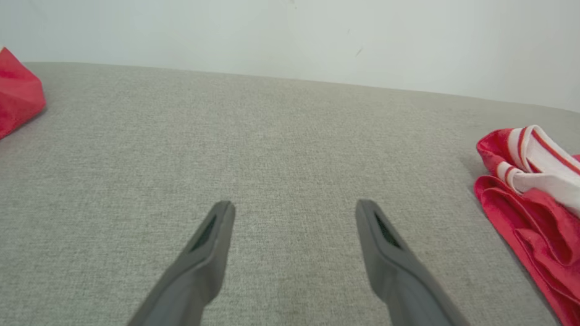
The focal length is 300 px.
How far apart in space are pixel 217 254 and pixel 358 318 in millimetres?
111

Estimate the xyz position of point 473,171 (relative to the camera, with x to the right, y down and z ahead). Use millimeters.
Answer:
(168, 8, 281)

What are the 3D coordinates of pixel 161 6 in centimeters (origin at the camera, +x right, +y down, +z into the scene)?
(-22.9, -28.0, 54.2)

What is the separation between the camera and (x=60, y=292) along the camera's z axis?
0.481ft

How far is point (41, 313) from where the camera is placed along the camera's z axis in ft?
0.46

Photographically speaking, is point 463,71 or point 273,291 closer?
point 273,291

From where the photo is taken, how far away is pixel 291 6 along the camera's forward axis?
575 mm

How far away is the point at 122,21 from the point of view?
1.798 ft

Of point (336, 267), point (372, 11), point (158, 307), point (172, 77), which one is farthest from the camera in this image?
point (372, 11)

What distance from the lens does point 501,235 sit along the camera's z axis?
0.22 meters

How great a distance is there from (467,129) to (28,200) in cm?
40.9

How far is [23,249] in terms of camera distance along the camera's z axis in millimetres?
161

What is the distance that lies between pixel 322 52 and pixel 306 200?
492mm

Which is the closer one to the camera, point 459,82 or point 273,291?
point 273,291

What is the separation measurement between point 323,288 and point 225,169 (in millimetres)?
112

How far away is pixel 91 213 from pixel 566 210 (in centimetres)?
31.3

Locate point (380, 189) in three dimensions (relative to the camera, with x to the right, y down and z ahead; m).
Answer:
(0.070, 0.021, 0.238)

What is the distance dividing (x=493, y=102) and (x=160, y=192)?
1.675 ft

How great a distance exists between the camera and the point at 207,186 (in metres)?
0.21

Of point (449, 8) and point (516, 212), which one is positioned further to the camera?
point (449, 8)

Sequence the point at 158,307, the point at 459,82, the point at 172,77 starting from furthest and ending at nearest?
the point at 459,82 → the point at 172,77 → the point at 158,307

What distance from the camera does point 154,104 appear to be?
0.30m

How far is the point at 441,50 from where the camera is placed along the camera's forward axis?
66.2 cm
